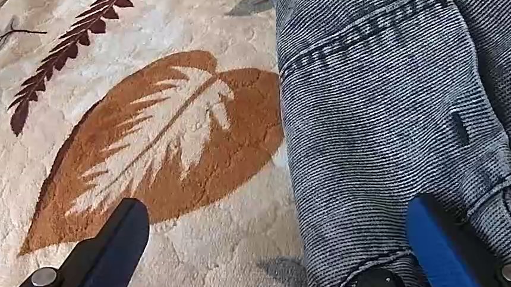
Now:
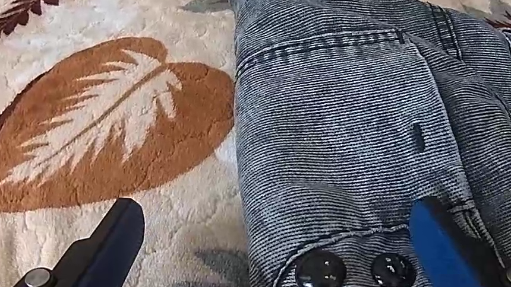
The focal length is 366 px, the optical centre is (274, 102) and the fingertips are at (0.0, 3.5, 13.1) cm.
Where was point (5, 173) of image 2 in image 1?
[69, 204]
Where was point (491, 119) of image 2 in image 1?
out of view
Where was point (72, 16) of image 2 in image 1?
[120, 42]
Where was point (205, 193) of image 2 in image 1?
[265, 202]
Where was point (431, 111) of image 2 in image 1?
[470, 96]
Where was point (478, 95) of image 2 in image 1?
out of view
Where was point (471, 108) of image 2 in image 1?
out of view
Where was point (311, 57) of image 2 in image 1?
[349, 52]
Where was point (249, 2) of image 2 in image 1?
out of view
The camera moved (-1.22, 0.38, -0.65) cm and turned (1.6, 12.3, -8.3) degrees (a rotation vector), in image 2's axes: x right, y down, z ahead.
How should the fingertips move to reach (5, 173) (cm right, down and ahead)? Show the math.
Same point in image 1: (69, 204)
Lens distortion: too large to triangulate
Depth ≈ 13.2 cm
Right of the camera ≈ -12.4 cm
Down from the camera ≈ 3.2 cm
From the fingertips = (right, down, depth) - fingertips = (-12.4, 3.2, 13.2) - (0.0, 3.5, 13.1) = (-12.4, -0.3, 0.1) cm
Between the fingers? no
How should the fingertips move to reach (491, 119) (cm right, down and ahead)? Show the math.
Same point in image 1: out of view, so can't triangulate
Depth ≈ 14.3 cm
Right of the camera ≈ 9.7 cm
Down from the camera ≈ 0.7 cm
From the fingertips = (right, down, depth) - fingertips = (9.7, 0.7, 14.3) - (0.0, 3.5, 13.1) = (9.7, -2.8, 1.2) cm
Between the fingers? no
